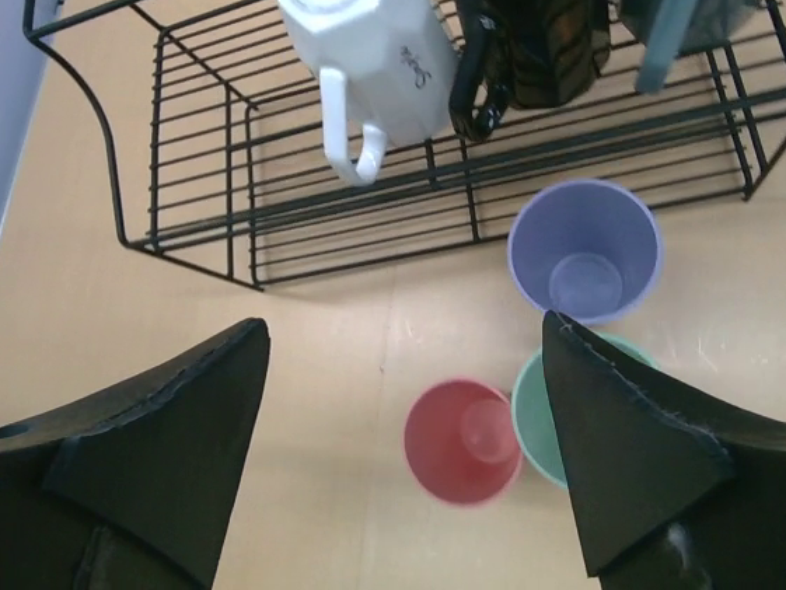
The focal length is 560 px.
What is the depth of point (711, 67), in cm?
44.3
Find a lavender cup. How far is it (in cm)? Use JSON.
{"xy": [586, 254], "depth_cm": 43.5}
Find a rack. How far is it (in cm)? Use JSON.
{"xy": [210, 150], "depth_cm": 53.8}
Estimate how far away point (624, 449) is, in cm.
8.9
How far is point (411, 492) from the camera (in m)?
0.439
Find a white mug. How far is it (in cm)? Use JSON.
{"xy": [366, 37], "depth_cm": 26.3}
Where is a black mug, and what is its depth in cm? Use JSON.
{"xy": [540, 16], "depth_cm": 26.1}
